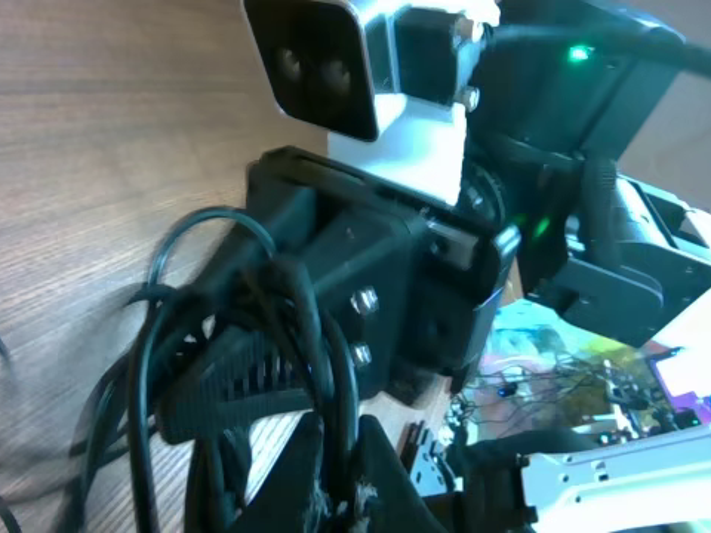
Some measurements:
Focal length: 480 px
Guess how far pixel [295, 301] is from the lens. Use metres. 0.111
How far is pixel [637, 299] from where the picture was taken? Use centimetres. 19.7
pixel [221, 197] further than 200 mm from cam yes
